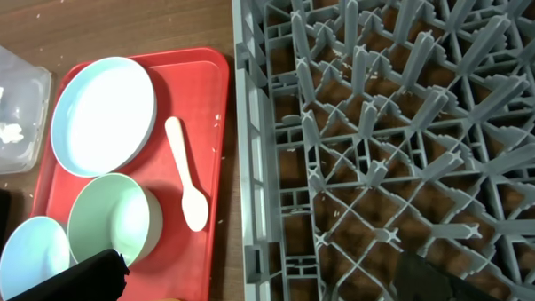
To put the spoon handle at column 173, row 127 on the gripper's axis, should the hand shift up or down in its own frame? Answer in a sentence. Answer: In the tool frame, the vertical direction toward the spoon handle at column 173, row 127 is down.
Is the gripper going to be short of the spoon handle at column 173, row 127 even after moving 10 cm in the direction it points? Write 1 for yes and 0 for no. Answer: 1
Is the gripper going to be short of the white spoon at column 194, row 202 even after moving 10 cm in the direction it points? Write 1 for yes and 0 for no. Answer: 1
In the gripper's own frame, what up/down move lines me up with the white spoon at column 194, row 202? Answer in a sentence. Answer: The up/down move of the end effector in its own frame that lines it up with the white spoon at column 194, row 202 is 12.3 cm down.
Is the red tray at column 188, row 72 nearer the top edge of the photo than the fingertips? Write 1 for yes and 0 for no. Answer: 1.
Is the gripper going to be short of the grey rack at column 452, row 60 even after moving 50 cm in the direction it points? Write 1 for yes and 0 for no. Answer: 0
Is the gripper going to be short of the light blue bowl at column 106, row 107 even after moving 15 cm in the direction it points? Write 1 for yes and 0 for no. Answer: 1
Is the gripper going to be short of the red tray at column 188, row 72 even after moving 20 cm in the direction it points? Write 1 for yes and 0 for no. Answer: 1
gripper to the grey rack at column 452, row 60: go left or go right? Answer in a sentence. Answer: With the gripper as reference, the grey rack at column 452, row 60 sits to the right.
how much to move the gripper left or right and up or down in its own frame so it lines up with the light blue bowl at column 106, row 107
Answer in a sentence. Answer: The sideways and vertical offset from the gripper's axis to the light blue bowl at column 106, row 107 is 23.5 cm to the left and 3.9 cm down.
